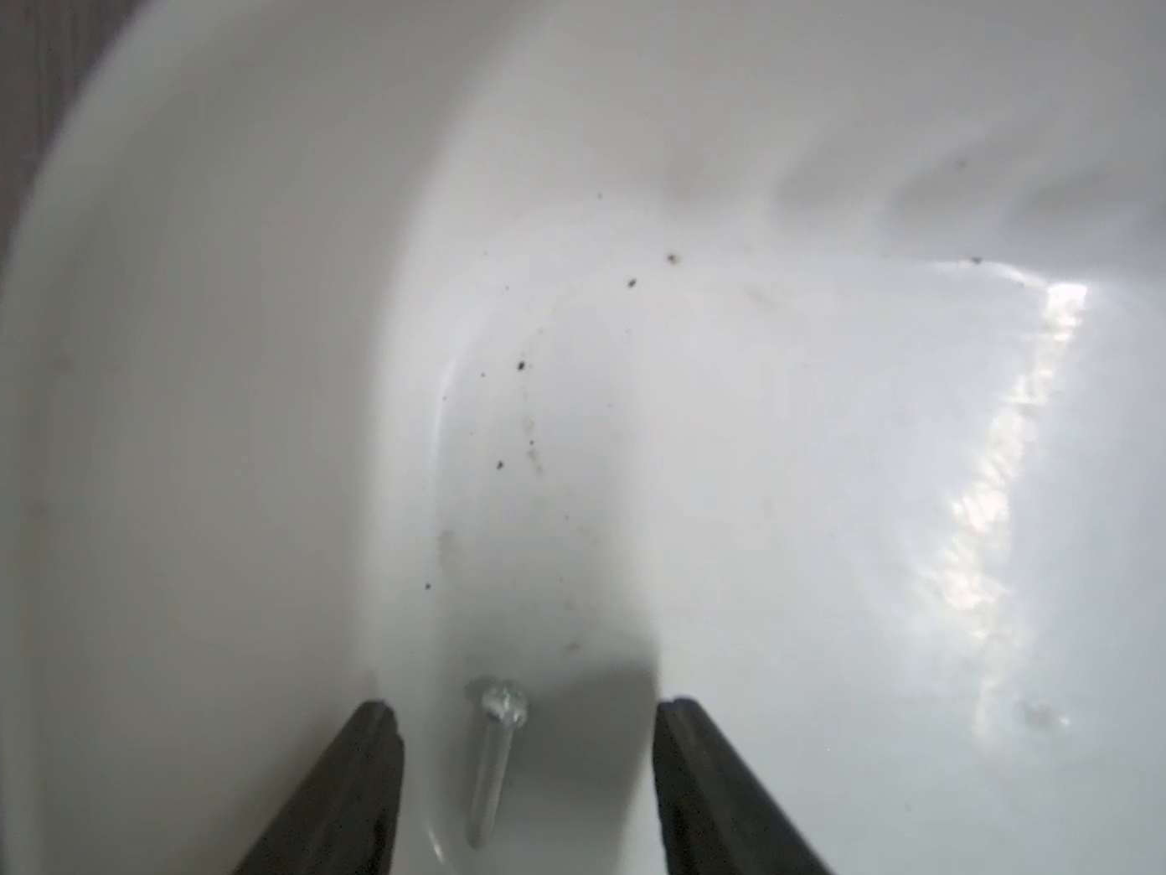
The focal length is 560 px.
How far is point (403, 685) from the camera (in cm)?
11.1
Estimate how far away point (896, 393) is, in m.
0.086
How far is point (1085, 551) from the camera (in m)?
0.084
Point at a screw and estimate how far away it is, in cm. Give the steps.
Location: (505, 702)
Endpoints: (491, 833), (505, 681)
Apparent size = sqrt((505 - 491)**2 + (833 - 681)**2) = 153 px
Physical size ~ 3.2 cm
Distance from the camera = focal length * physical size / apparent size = 560 * 3.2 / 153 = 11.7 cm
